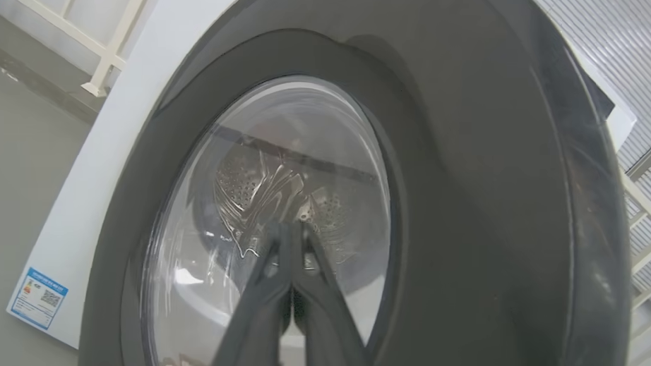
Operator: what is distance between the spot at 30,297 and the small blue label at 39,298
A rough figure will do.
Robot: The estimated distance from the small blue label at 39,298 to the spot at 30,297 is 18 mm.
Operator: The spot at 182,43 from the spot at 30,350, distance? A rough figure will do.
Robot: distance from the spot at 182,43 to the spot at 30,350 is roughly 556 mm
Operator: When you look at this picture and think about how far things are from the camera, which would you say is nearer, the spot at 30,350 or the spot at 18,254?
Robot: Of the spot at 30,350 and the spot at 18,254, the one in front from the camera's view is the spot at 30,350.
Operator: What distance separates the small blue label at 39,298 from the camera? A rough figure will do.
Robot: The range from the camera to the small blue label at 39,298 is 497 mm.
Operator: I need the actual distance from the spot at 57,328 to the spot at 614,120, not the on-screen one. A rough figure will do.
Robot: distance from the spot at 57,328 to the spot at 614,120 is roughly 883 mm
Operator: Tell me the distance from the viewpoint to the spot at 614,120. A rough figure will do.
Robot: From the viewpoint of this photo, the spot at 614,120 is 466 mm away.
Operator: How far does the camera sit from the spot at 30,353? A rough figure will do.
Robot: The estimated depth of the spot at 30,353 from the camera is 501 mm.
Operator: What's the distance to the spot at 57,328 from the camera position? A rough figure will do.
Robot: The distance from the camera to the spot at 57,328 comes out to 520 mm.
